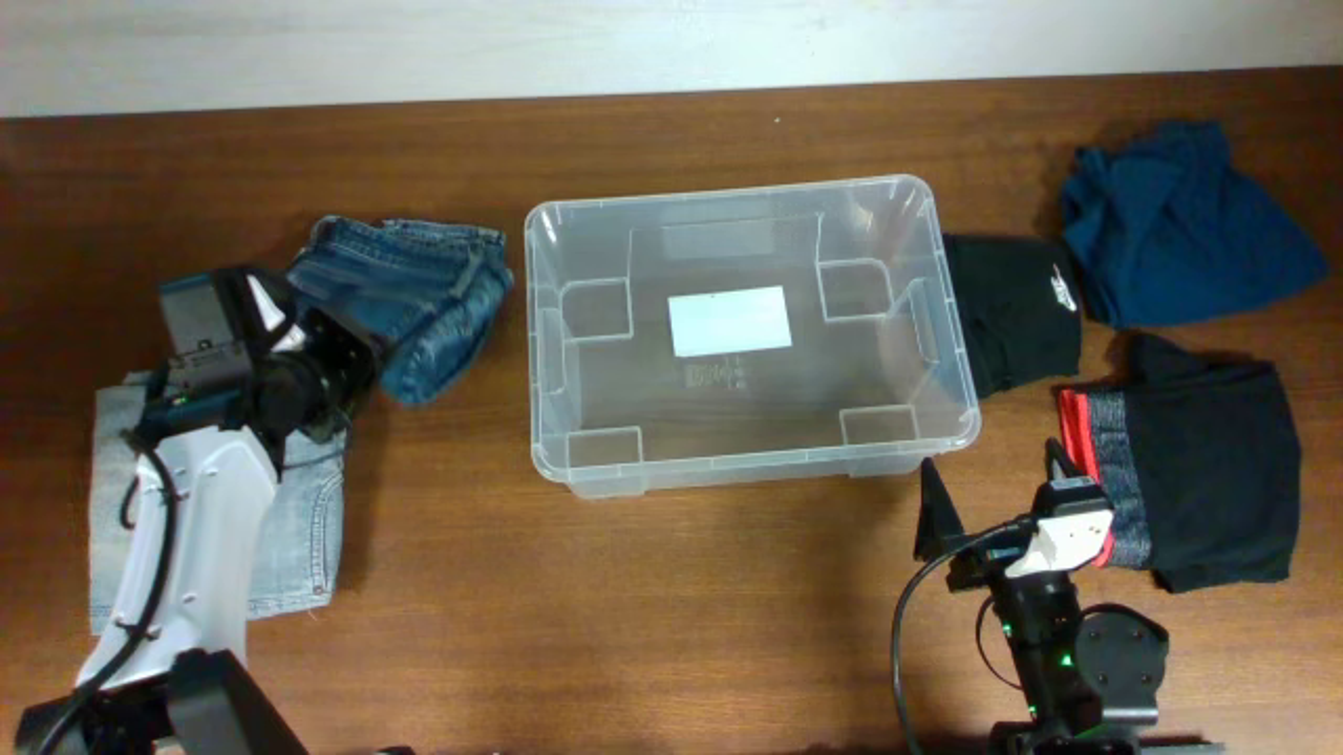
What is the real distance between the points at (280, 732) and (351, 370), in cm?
34.7
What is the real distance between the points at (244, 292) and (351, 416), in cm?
15.5
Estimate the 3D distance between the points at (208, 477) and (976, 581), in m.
0.537
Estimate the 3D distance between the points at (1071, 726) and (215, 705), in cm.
51.2
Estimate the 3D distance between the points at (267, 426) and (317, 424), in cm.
17.3
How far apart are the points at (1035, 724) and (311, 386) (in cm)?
59.2
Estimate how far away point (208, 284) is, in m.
0.624
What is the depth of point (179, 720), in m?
0.412
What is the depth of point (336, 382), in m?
0.736
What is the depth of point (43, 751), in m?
0.406
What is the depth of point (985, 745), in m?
0.714
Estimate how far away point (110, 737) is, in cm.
44.3
